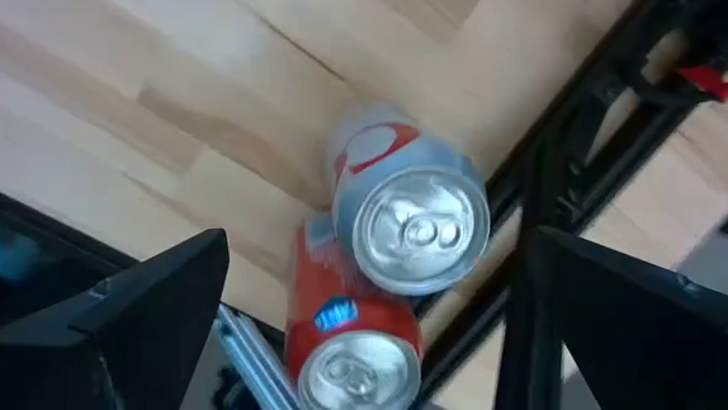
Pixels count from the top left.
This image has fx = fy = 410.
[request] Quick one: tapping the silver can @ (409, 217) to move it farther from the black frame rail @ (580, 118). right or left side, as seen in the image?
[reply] right
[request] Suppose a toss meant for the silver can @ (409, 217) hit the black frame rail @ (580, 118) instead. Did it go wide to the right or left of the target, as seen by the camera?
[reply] right
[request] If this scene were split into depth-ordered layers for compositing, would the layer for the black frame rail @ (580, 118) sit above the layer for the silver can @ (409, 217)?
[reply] no
